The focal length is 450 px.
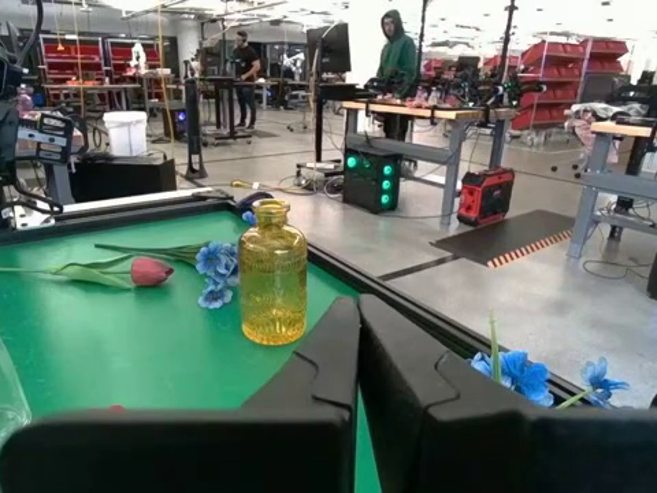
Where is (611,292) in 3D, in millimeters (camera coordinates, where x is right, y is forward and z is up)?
(1626, 2631, -264)

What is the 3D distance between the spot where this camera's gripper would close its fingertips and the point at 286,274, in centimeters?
29.0

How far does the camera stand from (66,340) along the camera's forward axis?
1.314 feet

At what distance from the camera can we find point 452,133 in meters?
3.590

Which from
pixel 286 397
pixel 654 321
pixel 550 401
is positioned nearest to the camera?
pixel 286 397

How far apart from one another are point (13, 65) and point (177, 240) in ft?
0.975

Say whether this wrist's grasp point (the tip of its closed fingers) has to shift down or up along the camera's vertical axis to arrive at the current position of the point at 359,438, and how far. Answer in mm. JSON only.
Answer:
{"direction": "down", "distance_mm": 116}

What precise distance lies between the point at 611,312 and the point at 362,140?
2476 millimetres

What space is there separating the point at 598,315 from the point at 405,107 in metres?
1.991

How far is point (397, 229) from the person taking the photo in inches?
141.44

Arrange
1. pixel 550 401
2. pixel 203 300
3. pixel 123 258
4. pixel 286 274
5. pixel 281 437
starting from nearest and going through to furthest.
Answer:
1. pixel 281 437
2. pixel 550 401
3. pixel 286 274
4. pixel 203 300
5. pixel 123 258

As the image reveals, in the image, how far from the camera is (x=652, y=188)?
248.4cm

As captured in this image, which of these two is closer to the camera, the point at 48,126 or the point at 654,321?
the point at 48,126

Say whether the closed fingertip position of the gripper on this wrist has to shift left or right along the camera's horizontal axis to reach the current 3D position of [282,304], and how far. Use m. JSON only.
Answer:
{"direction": "left", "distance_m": 0.047}

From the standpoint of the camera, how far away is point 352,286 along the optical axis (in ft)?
1.745

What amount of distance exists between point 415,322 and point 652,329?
94.30 inches

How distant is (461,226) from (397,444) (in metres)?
3.765

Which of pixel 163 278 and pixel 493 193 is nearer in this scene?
pixel 163 278

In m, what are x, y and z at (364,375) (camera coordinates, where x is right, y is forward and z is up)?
(0.007, 0.090, -0.026)

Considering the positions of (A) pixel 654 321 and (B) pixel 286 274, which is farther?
(A) pixel 654 321

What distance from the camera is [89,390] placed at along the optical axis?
1.114ft

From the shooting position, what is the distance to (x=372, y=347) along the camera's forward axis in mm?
84

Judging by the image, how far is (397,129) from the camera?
13.415 feet

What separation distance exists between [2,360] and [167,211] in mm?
503

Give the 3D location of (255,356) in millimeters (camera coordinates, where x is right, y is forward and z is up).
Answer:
(-66, 395, -99)

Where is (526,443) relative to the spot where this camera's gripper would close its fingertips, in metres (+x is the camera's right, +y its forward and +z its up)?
(0.012, -0.073, 0.002)

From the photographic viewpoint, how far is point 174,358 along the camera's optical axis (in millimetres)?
386
